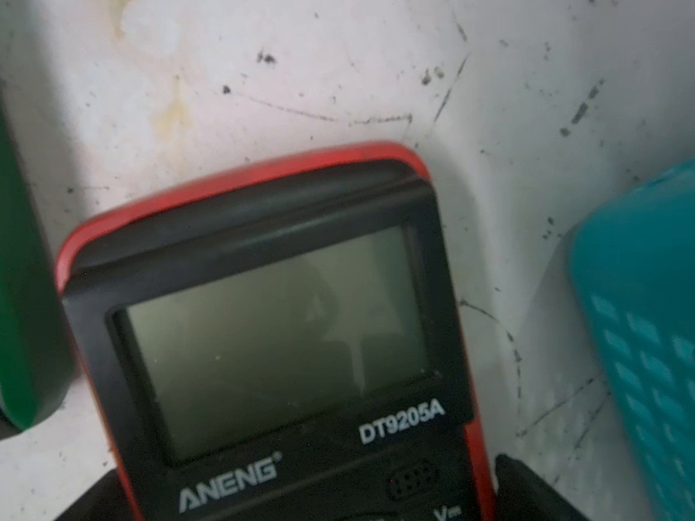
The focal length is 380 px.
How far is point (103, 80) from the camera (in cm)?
10.2
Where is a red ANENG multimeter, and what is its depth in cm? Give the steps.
Location: (249, 479)
Edges: (111, 440), (468, 369)
Size in pixels = √((468 − 111)² + (440 − 369)²) = 364 px
True size ≈ 7.7 cm
Distance = focal length × true size / size in pixels = 380 × 7.7 / 364 = 8.0 cm
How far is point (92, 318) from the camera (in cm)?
7.4
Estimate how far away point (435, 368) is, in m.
0.084
